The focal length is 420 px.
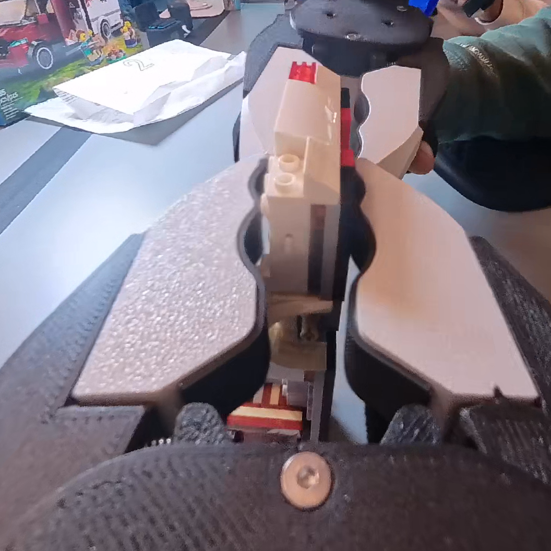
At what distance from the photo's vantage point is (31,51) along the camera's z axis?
0.514 meters

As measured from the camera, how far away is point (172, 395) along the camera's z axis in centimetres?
6.9

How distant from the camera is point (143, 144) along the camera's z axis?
0.471m

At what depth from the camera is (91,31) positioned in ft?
1.864

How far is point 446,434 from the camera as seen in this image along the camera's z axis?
0.070m

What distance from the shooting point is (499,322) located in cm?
7.4

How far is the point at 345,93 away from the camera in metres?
0.128

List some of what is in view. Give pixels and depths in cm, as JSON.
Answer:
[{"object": "lego model", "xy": [304, 211], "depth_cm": 8.9}]

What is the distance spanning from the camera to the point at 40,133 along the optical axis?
507 millimetres

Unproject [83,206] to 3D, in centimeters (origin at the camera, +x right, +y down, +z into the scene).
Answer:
(-17.5, -6.9, 39.6)

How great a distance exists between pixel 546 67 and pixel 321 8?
8.98 inches

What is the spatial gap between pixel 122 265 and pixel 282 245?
3.4 cm

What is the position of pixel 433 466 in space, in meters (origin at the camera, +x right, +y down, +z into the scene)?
(0.019, 0.022, 0.055)

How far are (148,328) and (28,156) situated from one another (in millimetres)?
486

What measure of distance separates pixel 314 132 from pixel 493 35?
1.120ft
